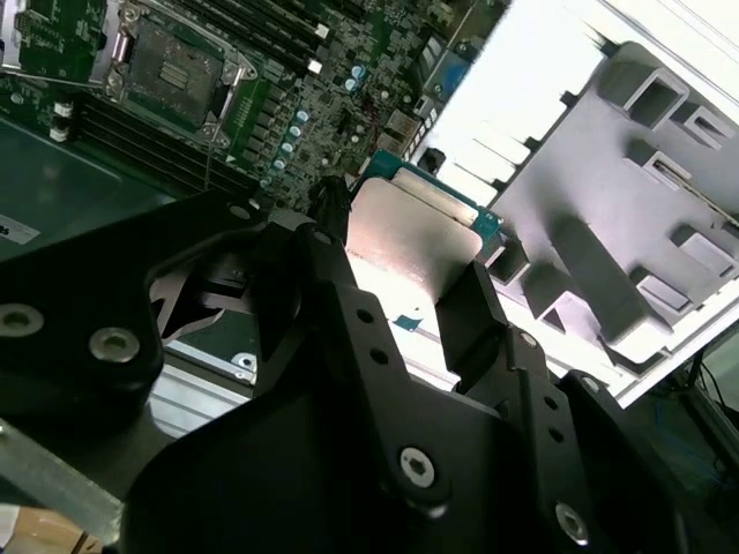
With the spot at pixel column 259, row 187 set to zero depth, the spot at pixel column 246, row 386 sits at -3.6 inches.
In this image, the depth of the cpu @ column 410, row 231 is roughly 5.7 inches.
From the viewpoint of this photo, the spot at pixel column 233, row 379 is 10.3 inches away.
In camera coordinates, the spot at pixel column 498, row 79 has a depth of 6.8 inches.
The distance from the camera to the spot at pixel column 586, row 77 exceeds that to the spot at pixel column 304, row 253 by 8.6 inches.
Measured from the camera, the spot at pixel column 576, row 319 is 16.8 inches away.
